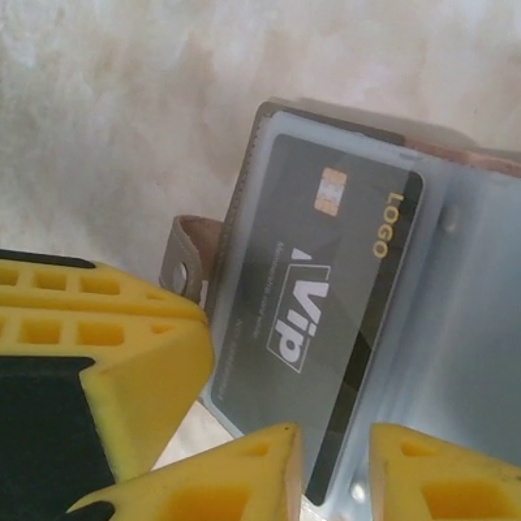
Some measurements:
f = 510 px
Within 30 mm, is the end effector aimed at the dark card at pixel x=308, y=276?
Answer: yes
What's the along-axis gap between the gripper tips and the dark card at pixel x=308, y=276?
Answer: about 4.8 cm
